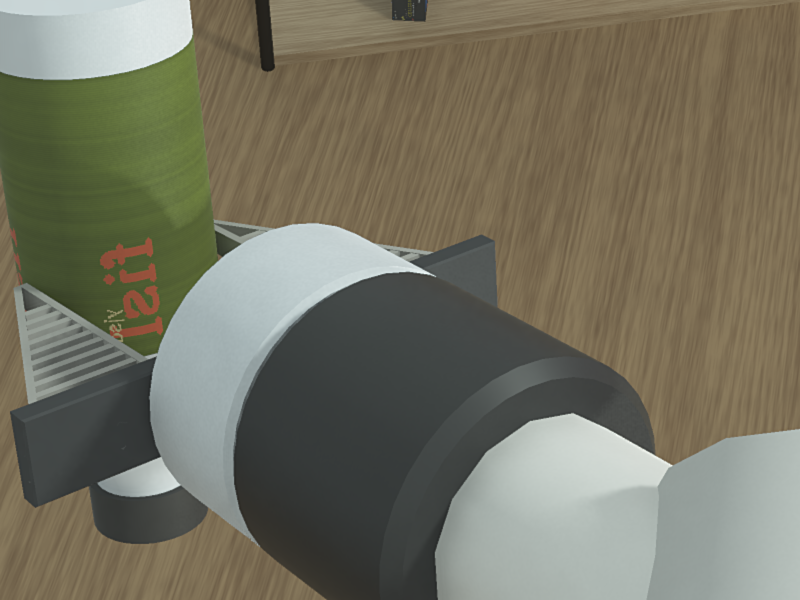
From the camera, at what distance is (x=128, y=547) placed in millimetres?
1804

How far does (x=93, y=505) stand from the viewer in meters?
0.532

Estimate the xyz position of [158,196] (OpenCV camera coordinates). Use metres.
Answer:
(-0.056, -0.024, 0.479)

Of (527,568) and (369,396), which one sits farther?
(369,396)

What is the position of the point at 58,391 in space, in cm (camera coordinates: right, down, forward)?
(-7.3, 2.0, 44.2)

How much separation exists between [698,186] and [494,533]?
1736 mm

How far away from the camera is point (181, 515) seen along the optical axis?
52.8 cm

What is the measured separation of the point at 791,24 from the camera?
2224mm

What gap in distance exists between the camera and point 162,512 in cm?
52.5

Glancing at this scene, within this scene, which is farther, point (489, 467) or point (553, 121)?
point (553, 121)

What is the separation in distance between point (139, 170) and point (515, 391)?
135mm

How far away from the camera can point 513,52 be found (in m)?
2.203

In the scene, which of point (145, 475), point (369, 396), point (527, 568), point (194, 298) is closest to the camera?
point (527, 568)

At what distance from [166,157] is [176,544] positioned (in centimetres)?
135.7

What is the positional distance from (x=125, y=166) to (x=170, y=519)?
0.102 metres

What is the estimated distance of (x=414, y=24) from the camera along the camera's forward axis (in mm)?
2212

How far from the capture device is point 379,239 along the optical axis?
2.033 metres

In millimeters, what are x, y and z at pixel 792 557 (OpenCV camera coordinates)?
(61, 40, 323)

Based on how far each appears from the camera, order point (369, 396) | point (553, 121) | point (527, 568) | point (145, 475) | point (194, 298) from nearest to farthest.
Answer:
point (527, 568)
point (369, 396)
point (194, 298)
point (145, 475)
point (553, 121)

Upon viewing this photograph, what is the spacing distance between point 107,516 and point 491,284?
0.395 ft

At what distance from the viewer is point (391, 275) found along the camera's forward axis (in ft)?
1.368

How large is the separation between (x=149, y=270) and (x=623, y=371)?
1.462m

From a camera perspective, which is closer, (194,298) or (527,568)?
(527,568)
